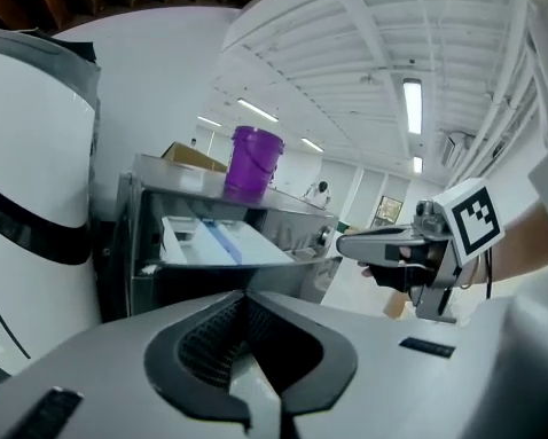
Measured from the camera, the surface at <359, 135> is 380.4 cm away.
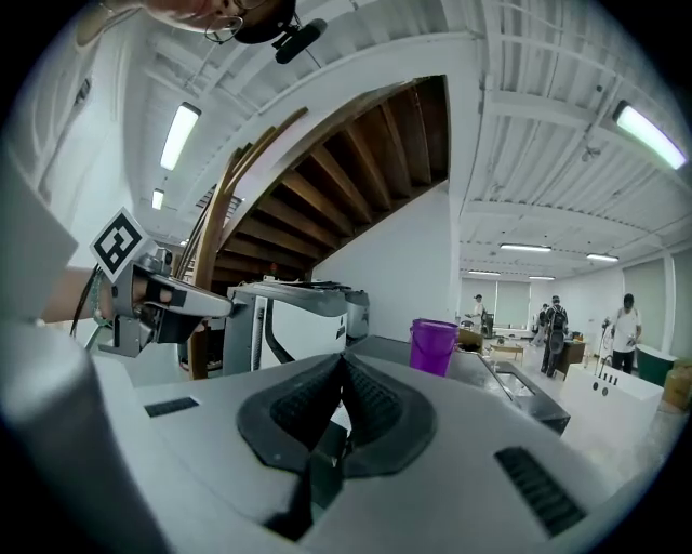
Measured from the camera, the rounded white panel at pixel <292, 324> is 71.3 cm away.
